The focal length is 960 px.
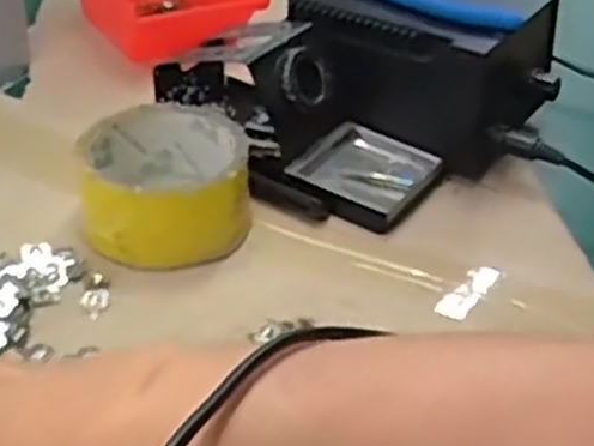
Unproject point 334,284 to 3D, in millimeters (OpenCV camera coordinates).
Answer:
(19, 31, 491)

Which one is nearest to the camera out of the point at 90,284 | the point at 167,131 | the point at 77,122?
the point at 90,284

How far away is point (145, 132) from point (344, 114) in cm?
12.3

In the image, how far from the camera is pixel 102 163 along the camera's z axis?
52.9 cm

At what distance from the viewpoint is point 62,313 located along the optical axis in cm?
46.7

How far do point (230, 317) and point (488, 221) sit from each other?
163mm

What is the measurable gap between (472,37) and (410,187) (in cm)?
9.3

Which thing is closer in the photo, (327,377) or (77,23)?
(327,377)

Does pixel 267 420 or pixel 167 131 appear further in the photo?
pixel 167 131

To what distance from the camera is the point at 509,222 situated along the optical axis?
54.0 cm

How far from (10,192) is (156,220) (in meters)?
0.097

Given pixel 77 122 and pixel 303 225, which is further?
pixel 77 122

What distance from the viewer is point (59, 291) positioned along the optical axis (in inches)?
18.77

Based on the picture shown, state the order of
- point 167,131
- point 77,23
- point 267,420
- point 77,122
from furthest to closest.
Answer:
1. point 77,23
2. point 77,122
3. point 167,131
4. point 267,420

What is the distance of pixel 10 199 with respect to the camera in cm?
52.5

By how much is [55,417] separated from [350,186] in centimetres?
28.9

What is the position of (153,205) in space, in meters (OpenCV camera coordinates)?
(-0.070, -0.009, 0.476)

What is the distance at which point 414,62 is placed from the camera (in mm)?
543

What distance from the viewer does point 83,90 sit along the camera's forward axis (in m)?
0.645

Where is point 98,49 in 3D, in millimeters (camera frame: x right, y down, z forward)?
(-140, -123, 691)

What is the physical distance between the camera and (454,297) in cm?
47.6

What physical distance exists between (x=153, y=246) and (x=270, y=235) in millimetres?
66

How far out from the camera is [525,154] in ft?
1.793
